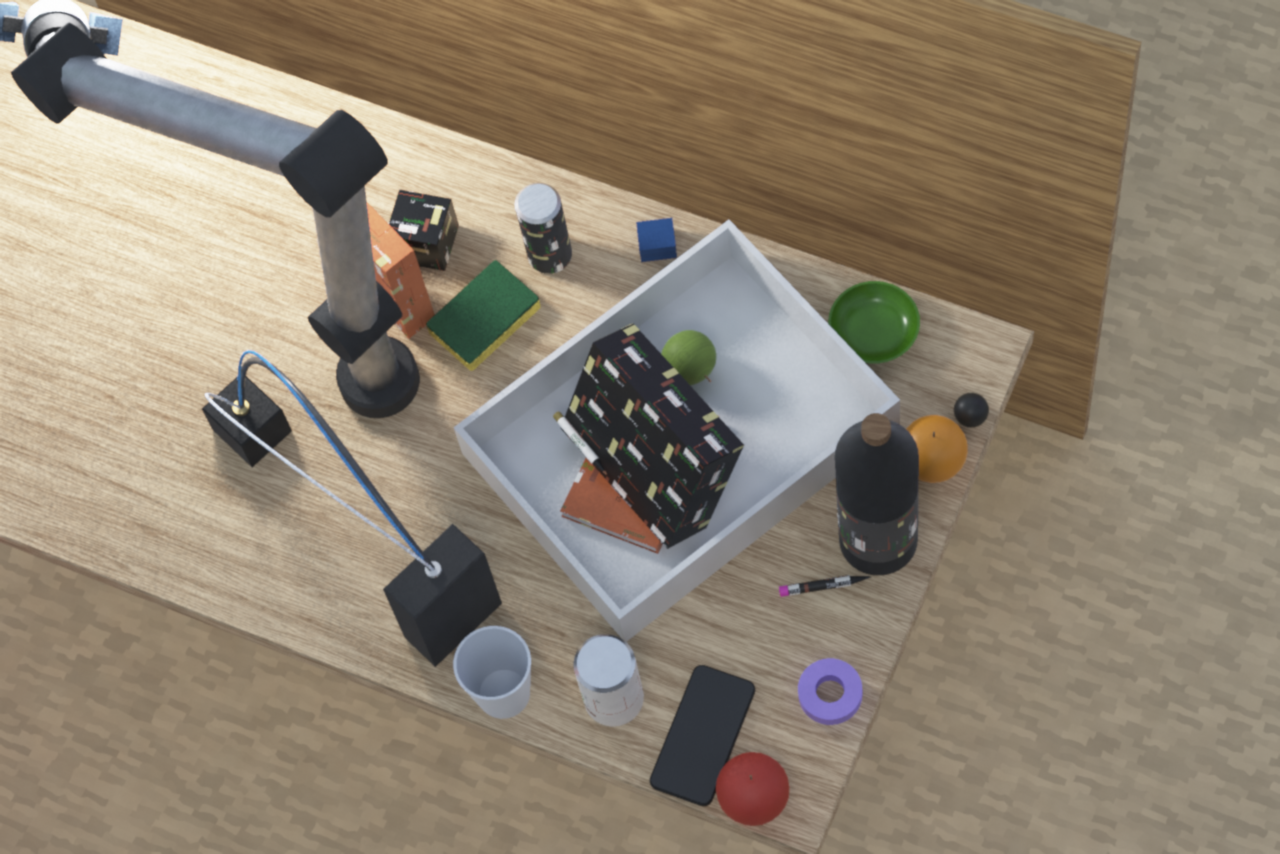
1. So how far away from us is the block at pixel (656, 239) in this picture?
Around 348 cm
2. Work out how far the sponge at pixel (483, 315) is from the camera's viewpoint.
Around 346 cm
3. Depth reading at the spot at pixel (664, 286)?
Around 343 cm
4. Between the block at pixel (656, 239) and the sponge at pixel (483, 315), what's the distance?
Around 22 cm
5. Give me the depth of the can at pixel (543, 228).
Around 339 cm
